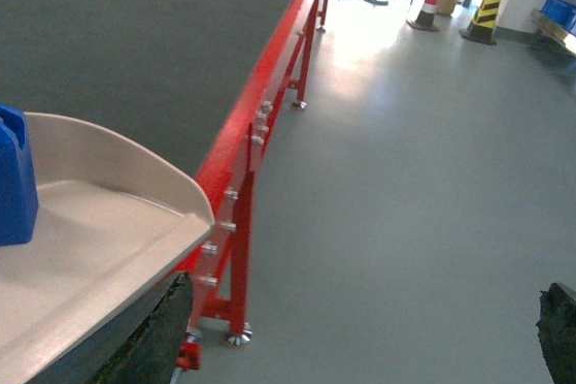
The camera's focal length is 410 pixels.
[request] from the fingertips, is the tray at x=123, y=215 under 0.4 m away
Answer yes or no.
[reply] yes
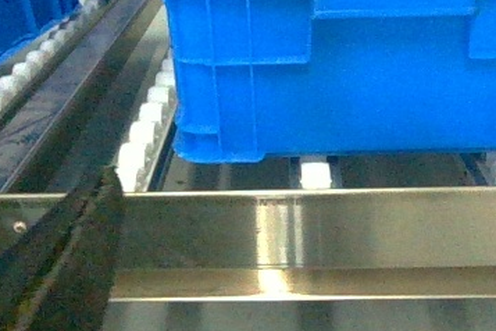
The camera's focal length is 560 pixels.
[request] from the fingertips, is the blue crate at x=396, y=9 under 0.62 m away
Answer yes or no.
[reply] yes
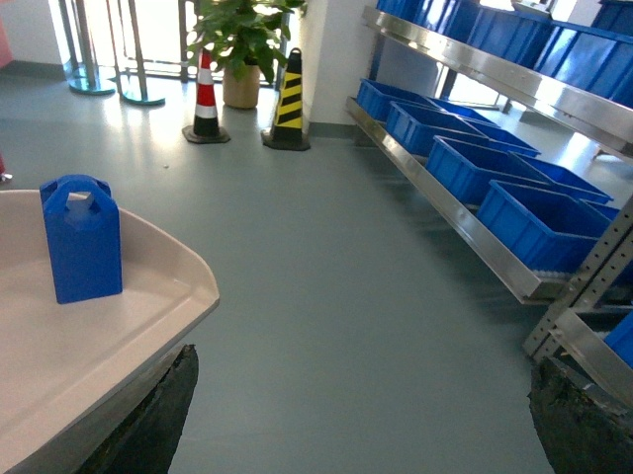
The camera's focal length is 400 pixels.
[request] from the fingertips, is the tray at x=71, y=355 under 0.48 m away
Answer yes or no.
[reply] yes
